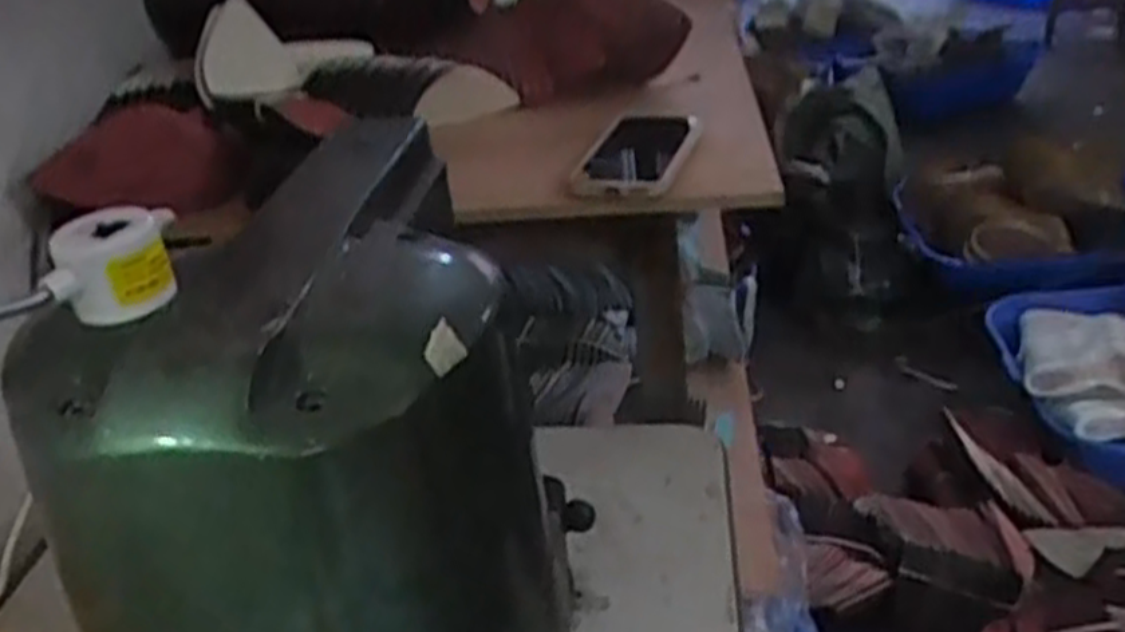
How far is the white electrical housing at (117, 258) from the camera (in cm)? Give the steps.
Opposite edges: (41, 279), (176, 279)
Physical size ≈ 5.4 cm
Size in the image = 176 - 41 = 135 px
Focal length ≈ 1060 px
Distance = focal length × physical size / size in the image = 1060 × 5.4 / 135 = 42.4 cm
